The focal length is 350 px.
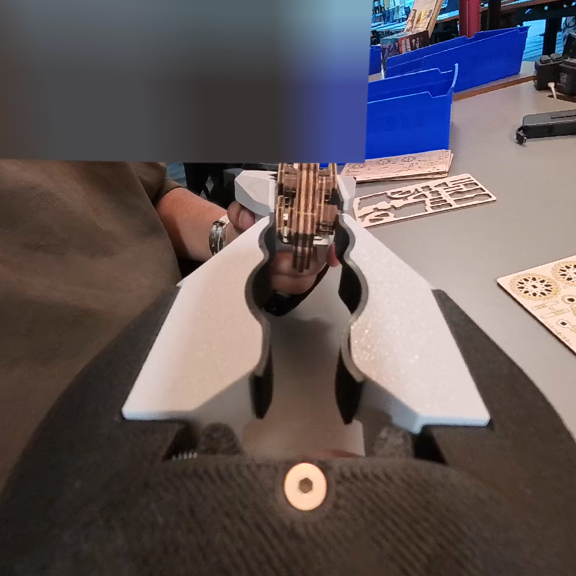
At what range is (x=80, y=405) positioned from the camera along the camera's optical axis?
7.0 cm

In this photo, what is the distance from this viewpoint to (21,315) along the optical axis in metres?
0.171

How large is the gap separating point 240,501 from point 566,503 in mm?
48

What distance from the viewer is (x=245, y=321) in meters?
0.085

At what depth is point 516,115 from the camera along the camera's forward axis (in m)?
0.583

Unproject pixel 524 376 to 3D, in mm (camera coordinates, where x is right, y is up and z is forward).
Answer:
(48, -17, 70)

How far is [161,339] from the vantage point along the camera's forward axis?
8.2cm

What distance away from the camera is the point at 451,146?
21.59 inches

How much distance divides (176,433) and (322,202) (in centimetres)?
10.8

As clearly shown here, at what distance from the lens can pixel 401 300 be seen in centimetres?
8.9

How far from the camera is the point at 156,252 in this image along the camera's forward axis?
29.4 cm

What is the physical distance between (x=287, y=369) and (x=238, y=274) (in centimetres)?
19.6

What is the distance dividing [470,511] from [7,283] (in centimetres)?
20.1

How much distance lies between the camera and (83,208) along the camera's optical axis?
0.780ft

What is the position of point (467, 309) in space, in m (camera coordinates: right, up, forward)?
(0.146, -0.015, 0.276)

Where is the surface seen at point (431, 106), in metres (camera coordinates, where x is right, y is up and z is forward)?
(0.220, 0.280, 0.485)
